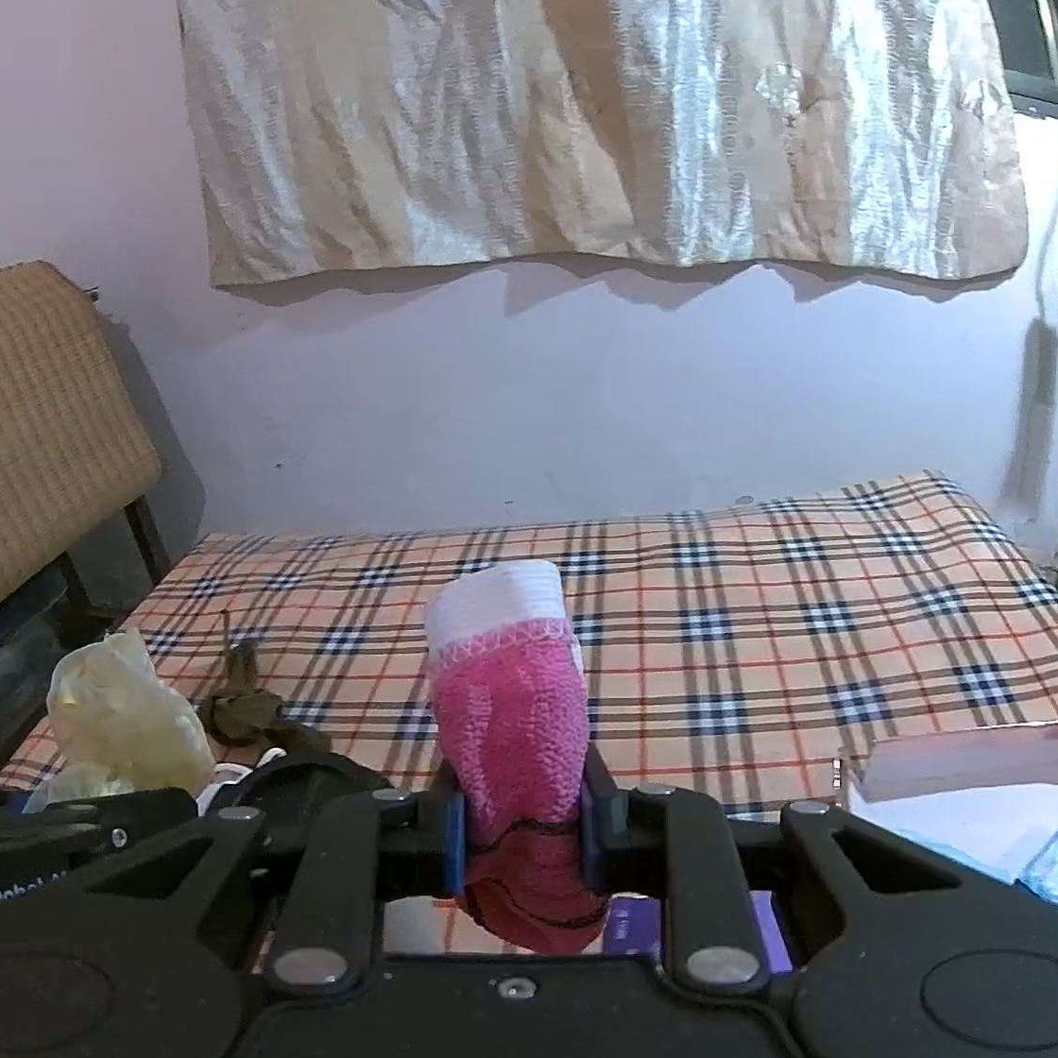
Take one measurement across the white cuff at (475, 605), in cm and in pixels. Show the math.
Physical span ≈ 2.6 cm
Edges: (425, 619), (562, 583)
Apparent span = √((562 − 425)² + (619 − 583)²) = 142 px
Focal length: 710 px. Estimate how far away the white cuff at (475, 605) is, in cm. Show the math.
Distance = focal length × physical span / apparent span = 710 × 2.6 / 142 = 13.0 cm
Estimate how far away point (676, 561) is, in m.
0.605
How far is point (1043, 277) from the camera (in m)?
0.812
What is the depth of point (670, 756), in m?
0.420
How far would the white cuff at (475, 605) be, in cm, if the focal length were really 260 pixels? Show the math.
Distance = focal length × physical span / apparent span = 260 × 2.6 / 142 = 4.8 cm
